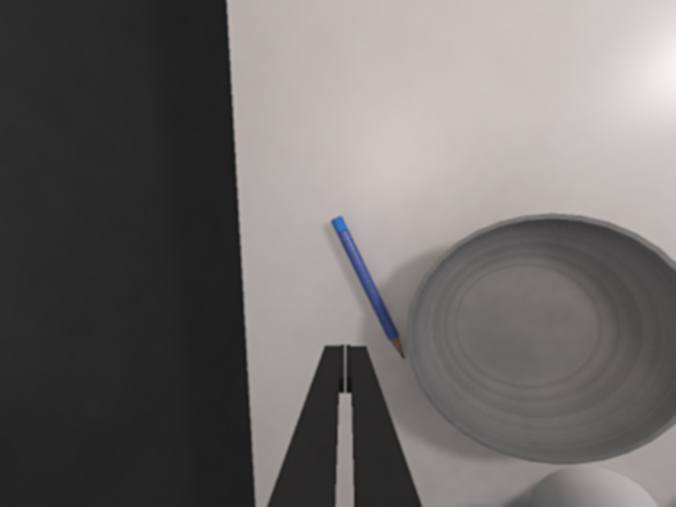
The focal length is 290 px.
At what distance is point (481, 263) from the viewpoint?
8.28 inches

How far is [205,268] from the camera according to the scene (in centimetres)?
61.1

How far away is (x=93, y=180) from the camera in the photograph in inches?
15.61

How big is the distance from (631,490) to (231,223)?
71.5 cm

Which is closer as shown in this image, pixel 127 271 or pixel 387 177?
pixel 387 177

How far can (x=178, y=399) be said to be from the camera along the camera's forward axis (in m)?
0.551

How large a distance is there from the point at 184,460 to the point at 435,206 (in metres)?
0.676

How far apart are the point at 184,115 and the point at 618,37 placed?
1.991 feet

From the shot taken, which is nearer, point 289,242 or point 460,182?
point 460,182

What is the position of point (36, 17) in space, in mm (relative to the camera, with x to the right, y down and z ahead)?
(-350, -273, 334)

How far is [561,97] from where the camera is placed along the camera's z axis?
0.193 metres

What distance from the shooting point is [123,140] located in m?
0.436

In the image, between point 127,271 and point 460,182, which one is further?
point 127,271

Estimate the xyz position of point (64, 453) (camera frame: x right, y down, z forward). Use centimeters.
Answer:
(-35.3, 25.8, 37.1)

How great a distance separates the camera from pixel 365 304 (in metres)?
0.249

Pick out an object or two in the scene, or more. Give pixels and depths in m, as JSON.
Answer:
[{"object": "pen", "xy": [367, 283], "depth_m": 0.235}, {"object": "bowl", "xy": [549, 338], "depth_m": 0.210}]

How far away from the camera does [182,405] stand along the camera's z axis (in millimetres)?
561

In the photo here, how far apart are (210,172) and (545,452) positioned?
0.669 meters
